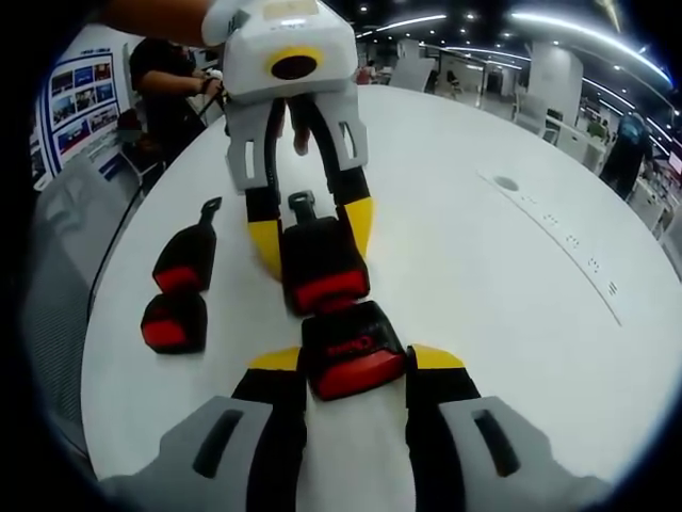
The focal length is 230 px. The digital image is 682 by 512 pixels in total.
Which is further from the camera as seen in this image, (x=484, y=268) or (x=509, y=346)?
(x=484, y=268)

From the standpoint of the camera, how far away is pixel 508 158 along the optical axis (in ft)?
1.128

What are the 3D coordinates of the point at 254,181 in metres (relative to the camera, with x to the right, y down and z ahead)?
(-0.061, -0.046, 0.133)

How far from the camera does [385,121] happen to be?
494 mm

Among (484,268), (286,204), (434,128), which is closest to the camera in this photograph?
(484,268)

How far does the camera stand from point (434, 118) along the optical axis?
0.534 metres

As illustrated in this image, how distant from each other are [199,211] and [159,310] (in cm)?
18.0

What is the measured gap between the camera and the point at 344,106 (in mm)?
128

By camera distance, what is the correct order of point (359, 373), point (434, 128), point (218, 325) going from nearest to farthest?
point (359, 373) < point (218, 325) < point (434, 128)

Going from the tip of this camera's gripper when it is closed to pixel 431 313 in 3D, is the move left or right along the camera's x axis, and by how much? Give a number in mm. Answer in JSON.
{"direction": "right", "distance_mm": 52}

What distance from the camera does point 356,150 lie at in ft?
0.468

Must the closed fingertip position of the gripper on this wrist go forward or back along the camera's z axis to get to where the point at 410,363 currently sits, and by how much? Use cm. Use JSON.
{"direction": "back", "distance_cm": 3.7}

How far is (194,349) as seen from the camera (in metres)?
0.116

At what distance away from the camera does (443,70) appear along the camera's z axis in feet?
11.906

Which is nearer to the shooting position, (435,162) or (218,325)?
(218,325)

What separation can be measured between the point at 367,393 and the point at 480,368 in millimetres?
71

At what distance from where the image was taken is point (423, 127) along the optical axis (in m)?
0.456

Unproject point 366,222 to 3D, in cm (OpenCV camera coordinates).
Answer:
(1.3, -2.1, 15.9)

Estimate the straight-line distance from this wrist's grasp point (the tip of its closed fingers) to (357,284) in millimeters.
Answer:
44

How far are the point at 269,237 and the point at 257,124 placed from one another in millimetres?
76

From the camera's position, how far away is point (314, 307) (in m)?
0.130

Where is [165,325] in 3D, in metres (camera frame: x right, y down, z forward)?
(-0.121, 0.049, 0.107)

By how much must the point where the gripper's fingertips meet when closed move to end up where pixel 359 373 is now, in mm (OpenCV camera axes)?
(1, -4, -30)

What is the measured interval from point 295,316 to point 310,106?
143mm

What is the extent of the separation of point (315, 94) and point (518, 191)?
29.7cm

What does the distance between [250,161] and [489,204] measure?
0.251 meters
